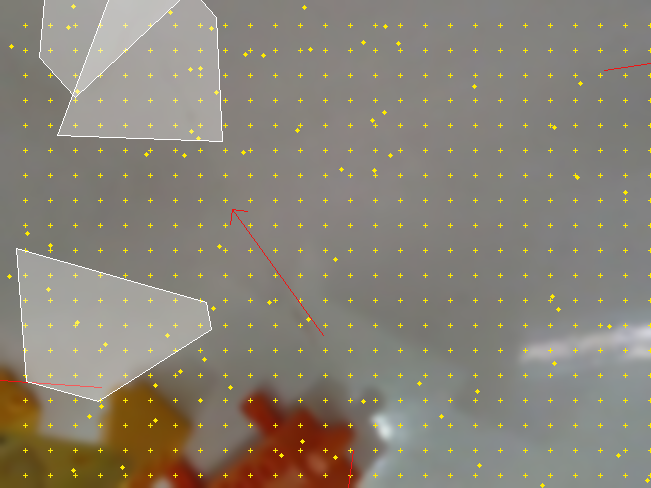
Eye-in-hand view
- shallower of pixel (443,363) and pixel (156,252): pixel (443,363)
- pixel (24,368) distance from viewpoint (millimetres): 326
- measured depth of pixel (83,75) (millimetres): 240
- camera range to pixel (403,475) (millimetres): 220
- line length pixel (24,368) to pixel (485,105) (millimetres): 257
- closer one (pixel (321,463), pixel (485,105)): pixel (485,105)
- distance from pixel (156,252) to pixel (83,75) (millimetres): 66
